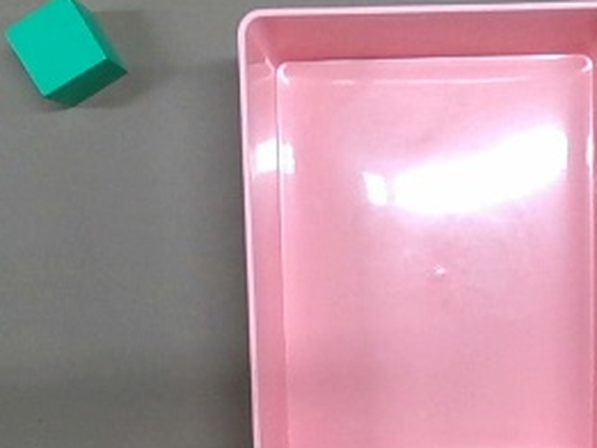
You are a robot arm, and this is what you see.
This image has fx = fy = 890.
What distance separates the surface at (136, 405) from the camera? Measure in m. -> 0.638
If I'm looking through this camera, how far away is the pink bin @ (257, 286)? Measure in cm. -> 55.0
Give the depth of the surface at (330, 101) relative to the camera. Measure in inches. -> 24.6
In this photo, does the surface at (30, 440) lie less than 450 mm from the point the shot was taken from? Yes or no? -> No.
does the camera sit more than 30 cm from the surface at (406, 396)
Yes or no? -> Yes.
